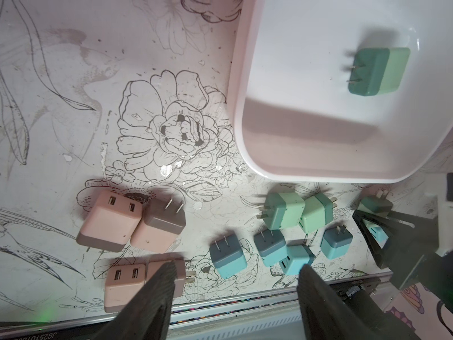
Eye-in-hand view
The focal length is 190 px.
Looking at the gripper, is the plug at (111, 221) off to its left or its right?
Left for the plug at (111, 221).
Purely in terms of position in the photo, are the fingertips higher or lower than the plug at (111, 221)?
The fingertips are lower in the photo.
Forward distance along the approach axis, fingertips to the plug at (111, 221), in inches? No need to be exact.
The plug at (111, 221): 3 inches.
